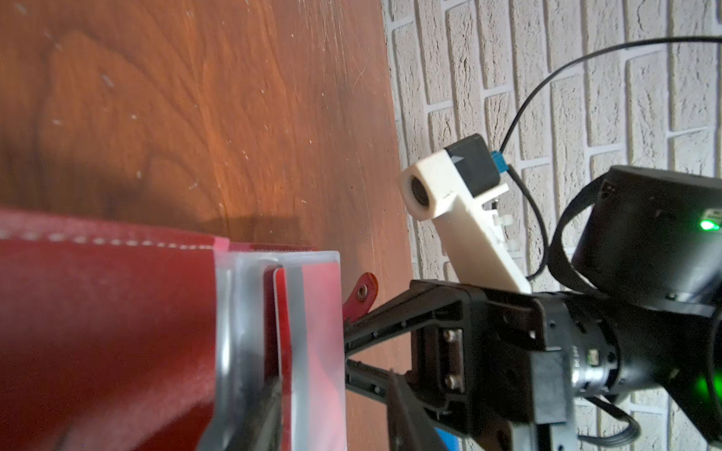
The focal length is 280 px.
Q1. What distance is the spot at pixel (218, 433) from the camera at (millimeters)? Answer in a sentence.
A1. The spot at pixel (218, 433) has a depth from the camera of 77 millimeters.

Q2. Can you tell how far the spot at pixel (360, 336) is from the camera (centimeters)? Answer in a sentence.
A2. The spot at pixel (360, 336) lies at roughly 15 centimeters from the camera.

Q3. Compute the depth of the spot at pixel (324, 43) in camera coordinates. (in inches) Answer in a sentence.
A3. The z-distance from the camera to the spot at pixel (324, 43) is 9 inches.

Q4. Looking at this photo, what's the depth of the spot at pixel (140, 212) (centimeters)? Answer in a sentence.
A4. The depth of the spot at pixel (140, 212) is 7 centimeters.

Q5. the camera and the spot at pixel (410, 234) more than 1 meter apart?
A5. No

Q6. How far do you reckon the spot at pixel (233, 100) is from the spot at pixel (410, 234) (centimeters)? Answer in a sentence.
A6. A straight line from the spot at pixel (233, 100) to the spot at pixel (410, 234) would be 50 centimeters long.

